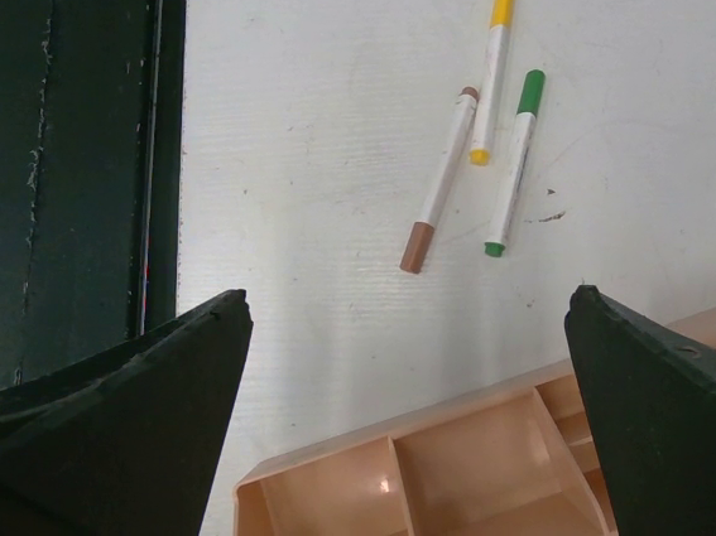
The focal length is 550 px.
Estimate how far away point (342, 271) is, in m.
0.33
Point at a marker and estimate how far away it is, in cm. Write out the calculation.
Position in the image: (536, 78)
Edge pixels: (492, 256), (537, 70)
Size in pixels = √((537 - 492)² + (256 - 70)²) = 191 px
True size ≈ 12.5 cm
Depth = focal length · true size / size in pixels = 550 · 12.5 / 191 = 36.0 cm
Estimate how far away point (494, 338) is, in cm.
32.8
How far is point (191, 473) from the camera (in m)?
0.11
